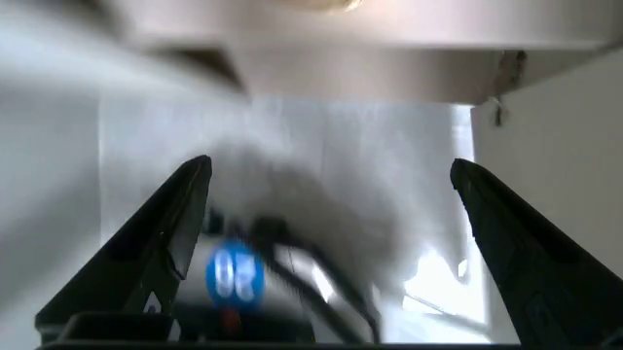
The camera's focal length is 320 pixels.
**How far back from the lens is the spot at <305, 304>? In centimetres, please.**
roughly 49 centimetres

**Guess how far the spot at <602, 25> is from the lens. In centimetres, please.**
roughly 24 centimetres

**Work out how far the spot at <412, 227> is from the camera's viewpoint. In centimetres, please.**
roughly 67 centimetres

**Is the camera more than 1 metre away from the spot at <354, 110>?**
no

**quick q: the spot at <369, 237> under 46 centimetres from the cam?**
no

